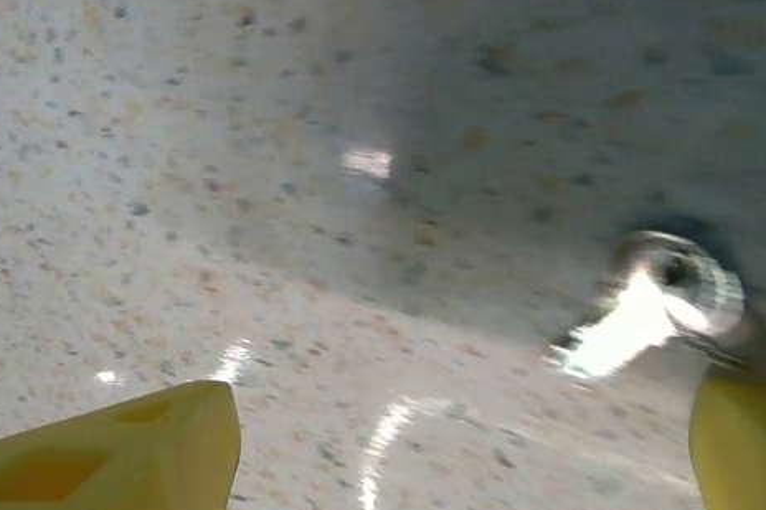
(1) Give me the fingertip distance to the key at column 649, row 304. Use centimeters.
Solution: 3.1 cm.
